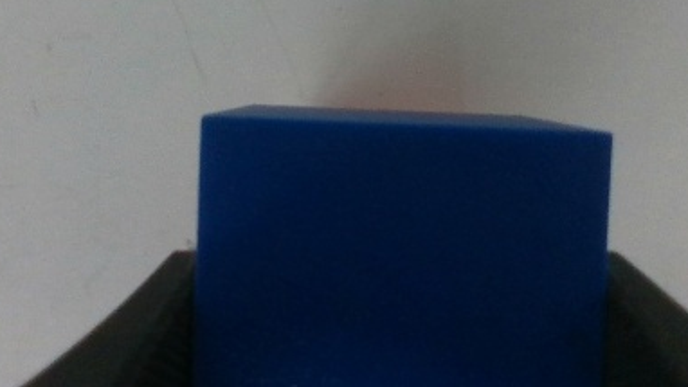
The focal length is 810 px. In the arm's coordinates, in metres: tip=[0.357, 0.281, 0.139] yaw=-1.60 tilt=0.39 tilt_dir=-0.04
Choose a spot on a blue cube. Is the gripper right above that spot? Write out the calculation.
Blue cube: pixel (404, 263)
Where the gripper would land: (378, 333)
Error right in the image ≈ 0.002 m
Error up in the image ≈ 0.013 m
Image right, in the arm's axes = (cos(yaw), sin(yaw)) = (cos(-1.60), sin(-1.60)) = (-0.029, -1.000)
Image up, in the arm's axes = (-sin(yaw), cos(yaw)) = (1.000, -0.029)
Move = error right × image right + error up × image up = 0.002 × (-0.029, -1.000) + 0.013 × (1.000, -0.029) = (0.013, -0.002) m
New position = tip + move = (0.357, 0.281) + (0.013, -0.002) = (0.370, 0.279) m
Length of the move = √(0.013² + (-0.002)²) = 0.013 m
Lined up (within 0.02 m)? 0.013 < 0.02, so yes
